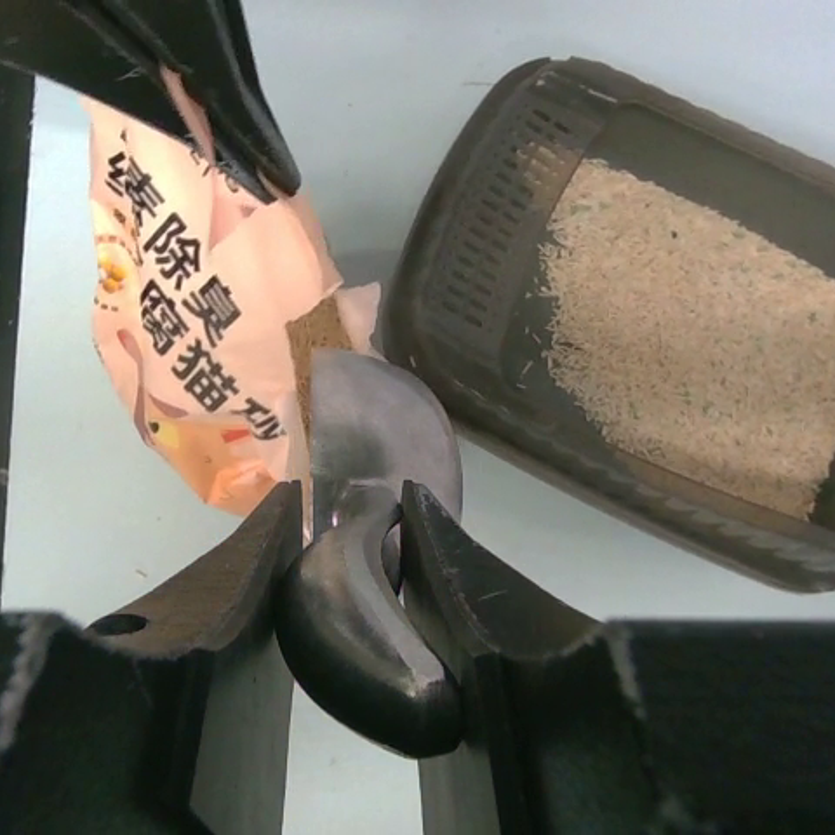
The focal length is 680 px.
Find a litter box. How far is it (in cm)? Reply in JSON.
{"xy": [474, 317], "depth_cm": 40.2}
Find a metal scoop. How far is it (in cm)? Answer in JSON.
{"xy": [380, 430], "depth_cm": 17.4}
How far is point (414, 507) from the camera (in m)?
0.127
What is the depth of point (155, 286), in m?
0.275
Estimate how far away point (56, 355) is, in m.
0.447
